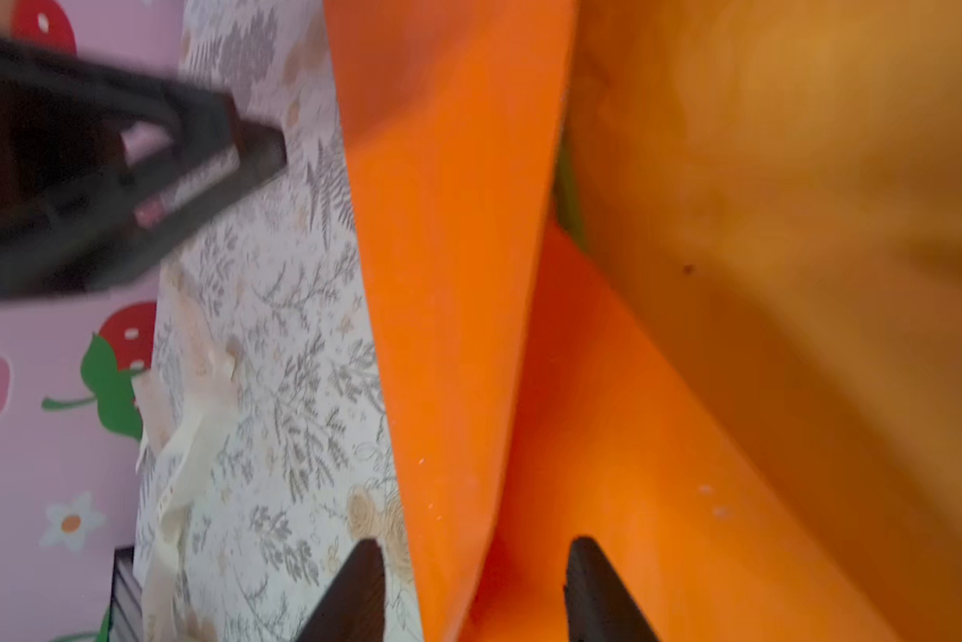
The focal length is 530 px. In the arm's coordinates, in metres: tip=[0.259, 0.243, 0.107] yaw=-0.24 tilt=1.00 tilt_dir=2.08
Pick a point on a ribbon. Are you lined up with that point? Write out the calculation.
Ribbon: at (188, 464)
Going straight down, the gripper lands at: (699, 495)
Error right in the picture ≈ -0.427 m
Error up in the picture ≈ -0.028 m (measured parallel to the ground, though from here the point appears above the landing spot)
Picture right, in the arm's axes = (cos(yaw), sin(yaw)) = (cos(-0.24), sin(-0.24)) = (0.971, -0.238)
Picture up, in the arm's axes = (-sin(yaw), cos(yaw)) = (0.238, 0.971)
Move = error right * picture right + error up * picture up = -0.427 * (0.971, -0.238) + (-0.028) * (0.238, 0.971) = (-0.421, 0.074) m
New position = tip + move = (0.259, 0.243) + (-0.421, 0.074) = (-0.162, 0.317) m
Distance to move = sqrt((-0.421)^2 + 0.074^2) = 0.427 m
Lined up (within 0.02 m)? 0.427 >= 0.02, so no
